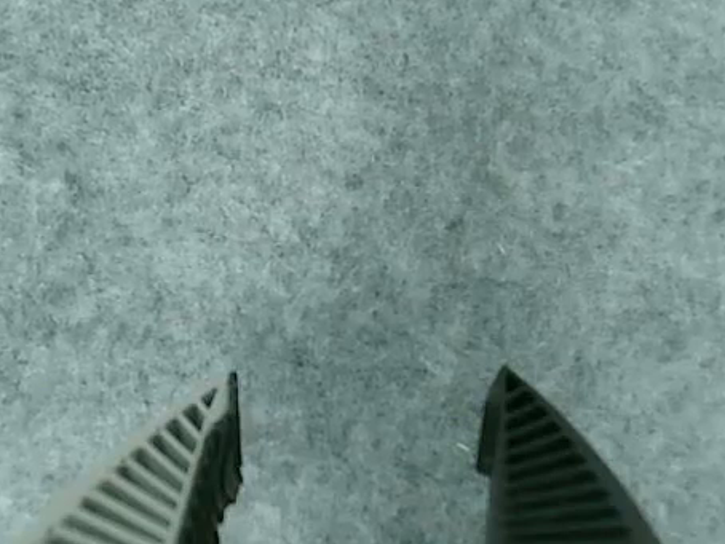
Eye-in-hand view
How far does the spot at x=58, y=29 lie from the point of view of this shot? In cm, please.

Somewhere near 15.3 cm.

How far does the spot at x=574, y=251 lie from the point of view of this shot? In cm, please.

Somewhere near 17.9 cm.

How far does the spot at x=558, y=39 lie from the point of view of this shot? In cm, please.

Somewhere near 18.5 cm.

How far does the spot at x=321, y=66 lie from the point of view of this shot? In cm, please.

Somewhere near 16.8 cm.

